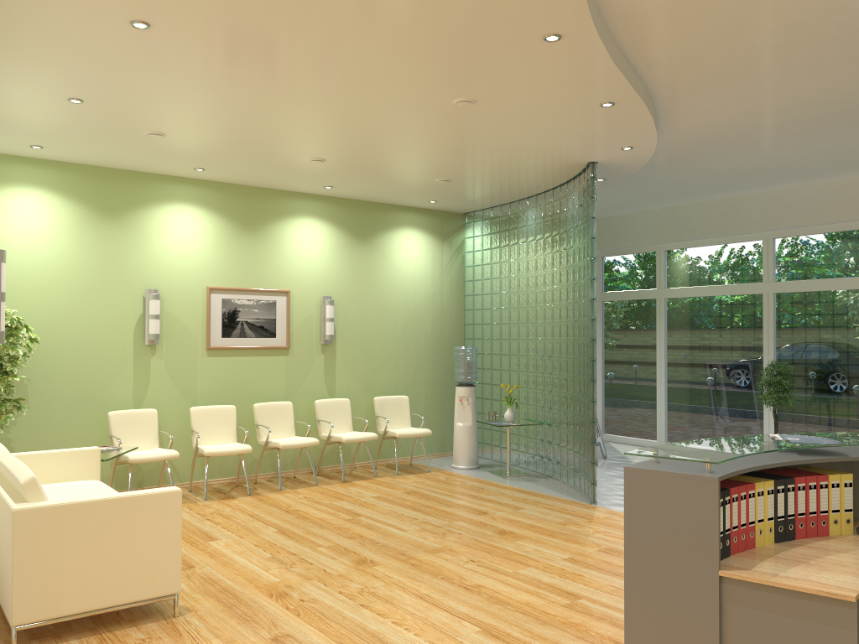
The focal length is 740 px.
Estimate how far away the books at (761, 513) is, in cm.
339.5
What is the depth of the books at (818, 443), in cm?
356.1
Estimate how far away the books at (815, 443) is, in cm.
354.3
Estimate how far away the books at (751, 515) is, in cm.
335.9
